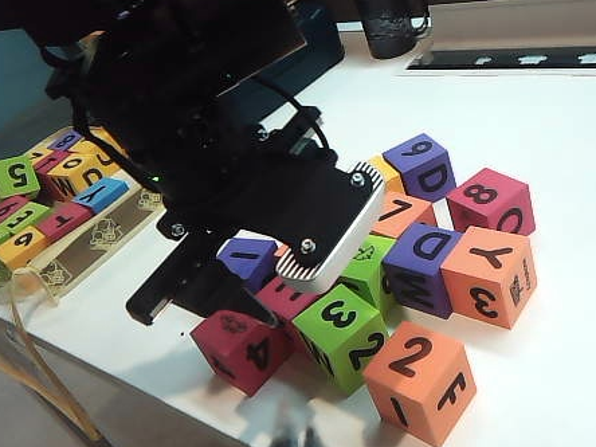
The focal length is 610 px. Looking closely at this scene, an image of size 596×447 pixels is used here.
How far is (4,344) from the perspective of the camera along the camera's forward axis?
787mm

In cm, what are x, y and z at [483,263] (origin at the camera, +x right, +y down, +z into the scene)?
(13.7, 3.0, 44.1)

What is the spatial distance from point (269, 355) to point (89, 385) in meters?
1.357

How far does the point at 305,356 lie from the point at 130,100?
276mm

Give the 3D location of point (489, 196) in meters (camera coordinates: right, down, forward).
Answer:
(0.160, -0.022, 0.499)

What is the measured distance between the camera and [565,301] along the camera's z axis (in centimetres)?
45.2

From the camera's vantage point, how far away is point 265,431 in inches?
18.28

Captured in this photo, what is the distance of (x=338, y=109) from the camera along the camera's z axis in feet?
2.743

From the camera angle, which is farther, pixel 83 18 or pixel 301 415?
pixel 301 415

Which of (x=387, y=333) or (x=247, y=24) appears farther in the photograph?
(x=387, y=333)

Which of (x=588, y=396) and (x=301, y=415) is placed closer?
(x=588, y=396)

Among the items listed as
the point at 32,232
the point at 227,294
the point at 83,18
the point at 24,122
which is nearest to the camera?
the point at 83,18

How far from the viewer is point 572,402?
39.0 centimetres

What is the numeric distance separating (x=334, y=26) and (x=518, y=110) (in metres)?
0.376

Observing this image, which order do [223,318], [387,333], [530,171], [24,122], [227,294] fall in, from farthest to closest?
1. [24,122]
2. [530,171]
3. [223,318]
4. [387,333]
5. [227,294]

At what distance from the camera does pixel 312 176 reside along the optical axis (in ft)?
1.065

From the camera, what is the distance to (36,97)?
10.146 ft

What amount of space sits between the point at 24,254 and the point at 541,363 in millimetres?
562

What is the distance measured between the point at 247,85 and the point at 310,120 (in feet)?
1.649

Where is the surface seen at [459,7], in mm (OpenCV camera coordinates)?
(230, -308, 844)

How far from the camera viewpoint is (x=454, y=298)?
469 mm

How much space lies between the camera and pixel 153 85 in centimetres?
30.0

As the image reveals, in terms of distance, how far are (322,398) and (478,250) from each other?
162 millimetres
